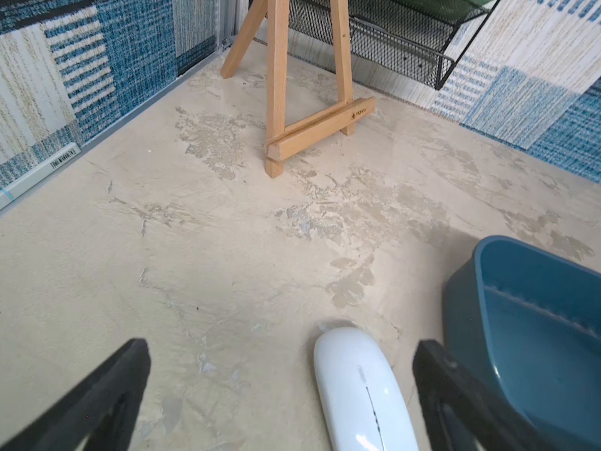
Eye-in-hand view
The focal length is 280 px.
Prompt: How far do I shift left or right to line up with the white mouse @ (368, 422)? Give it in centimetres. A rough figure will do.
Response: right by 6 cm

Prompt: Tell me how much farther the gripper must advance to line up with the white mouse. Give it in centimetres. A rough figure will do.
Response: 4 cm

Prompt: From the hand camera, give the white mouse's vertical offset from the gripper centerline. Give it in centimetres. A rough figure will do.
Response: down by 13 cm

